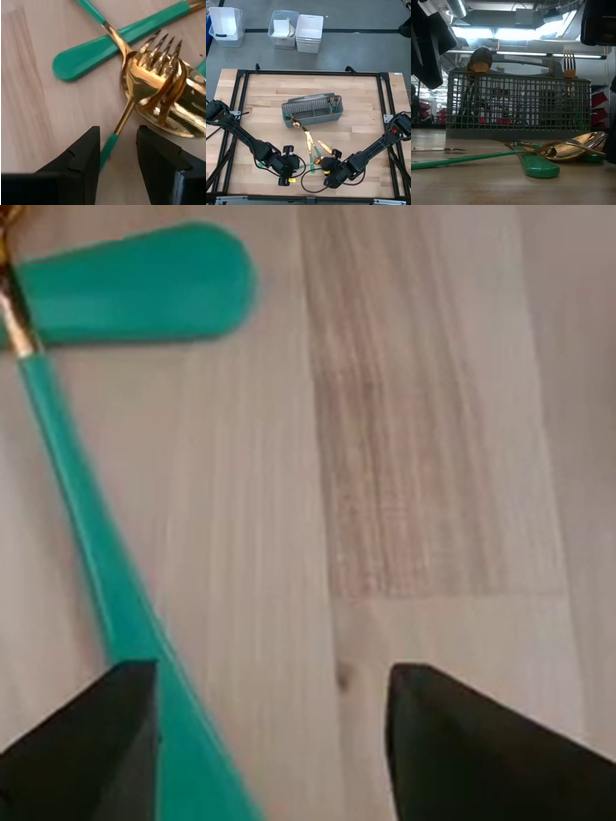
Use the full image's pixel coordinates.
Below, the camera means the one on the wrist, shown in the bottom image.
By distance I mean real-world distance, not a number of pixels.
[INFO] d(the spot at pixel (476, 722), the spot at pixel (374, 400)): 11.3 centimeters
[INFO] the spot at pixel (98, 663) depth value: 16.7 centimeters
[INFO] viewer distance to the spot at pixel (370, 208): 20.4 centimeters
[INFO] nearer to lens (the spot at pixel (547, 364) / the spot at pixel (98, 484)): the spot at pixel (98, 484)
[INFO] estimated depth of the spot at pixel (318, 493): 18.6 centimeters
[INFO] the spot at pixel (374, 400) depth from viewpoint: 19.3 centimeters
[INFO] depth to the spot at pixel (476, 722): 8.9 centimeters
